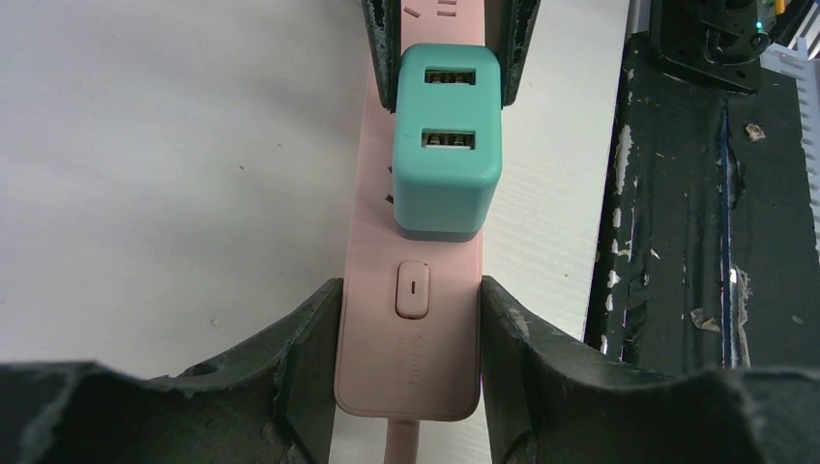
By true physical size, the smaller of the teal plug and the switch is the switch.
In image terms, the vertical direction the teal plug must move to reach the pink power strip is down.
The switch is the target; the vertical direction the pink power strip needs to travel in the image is up.
